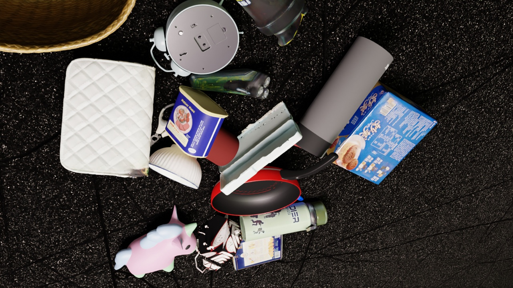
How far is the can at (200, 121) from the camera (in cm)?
68.3
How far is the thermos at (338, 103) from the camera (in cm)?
73.7
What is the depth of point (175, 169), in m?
0.736
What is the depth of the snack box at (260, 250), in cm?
105.7
